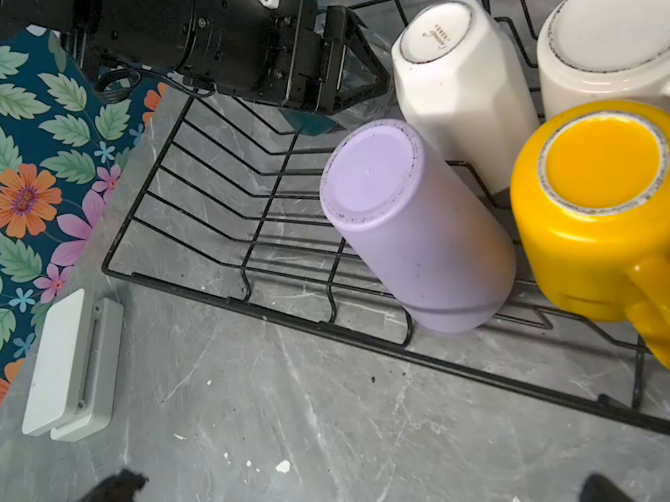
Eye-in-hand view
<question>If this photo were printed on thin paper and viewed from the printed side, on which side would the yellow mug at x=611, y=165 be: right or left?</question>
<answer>Right</answer>
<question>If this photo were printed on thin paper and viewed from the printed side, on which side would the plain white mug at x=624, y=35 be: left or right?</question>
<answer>Right</answer>
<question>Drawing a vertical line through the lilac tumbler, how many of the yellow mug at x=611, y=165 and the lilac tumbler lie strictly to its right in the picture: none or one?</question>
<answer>One</answer>
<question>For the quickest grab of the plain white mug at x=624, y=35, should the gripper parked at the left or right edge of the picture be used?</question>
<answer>Right</answer>
